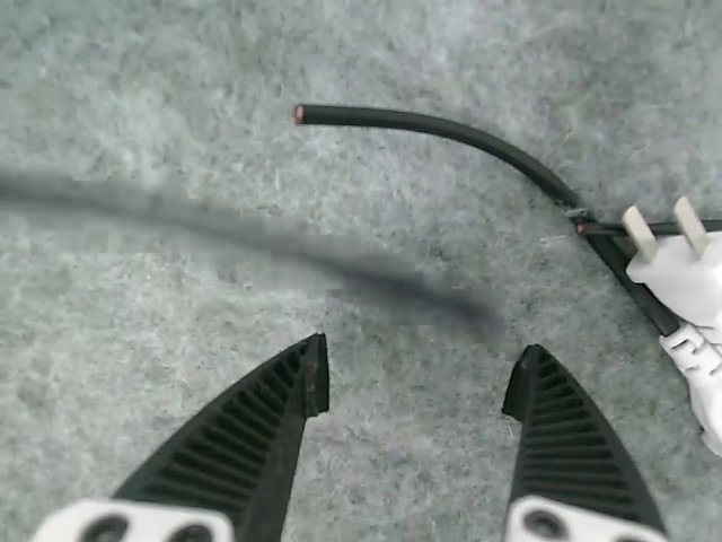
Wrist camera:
Checking: how far is point (x=158, y=104) from my camera right now? -> 13.1 cm
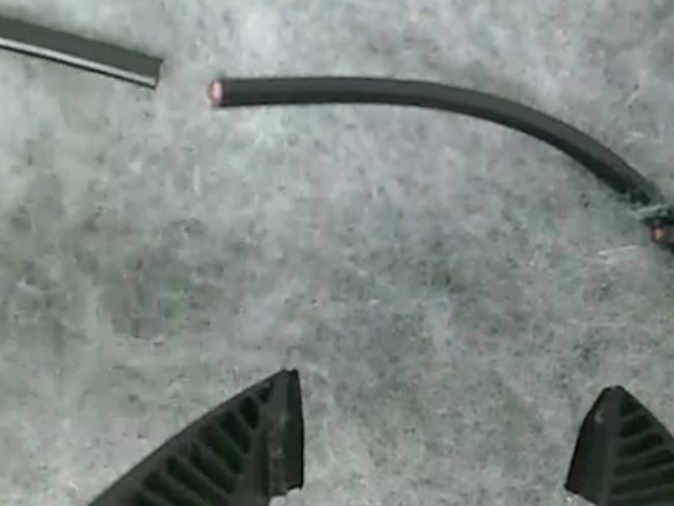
Checking: how far is point (x=171, y=138) from my camera right now? -> 13.7 cm
